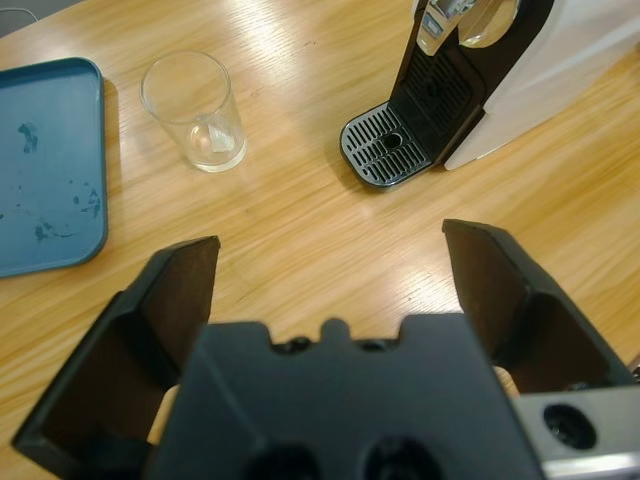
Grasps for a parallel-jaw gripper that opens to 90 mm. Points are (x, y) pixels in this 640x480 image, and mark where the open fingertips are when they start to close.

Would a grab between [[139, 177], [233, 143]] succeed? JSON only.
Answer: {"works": false, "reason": "slips"}

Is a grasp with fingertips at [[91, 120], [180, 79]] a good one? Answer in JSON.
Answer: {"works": false, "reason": "finger_hits_object"}

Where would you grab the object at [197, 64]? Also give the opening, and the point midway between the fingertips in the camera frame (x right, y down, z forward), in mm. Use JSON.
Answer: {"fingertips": [[147, 125], [240, 85]], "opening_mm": 90, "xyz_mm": [-119, -138, 266]}

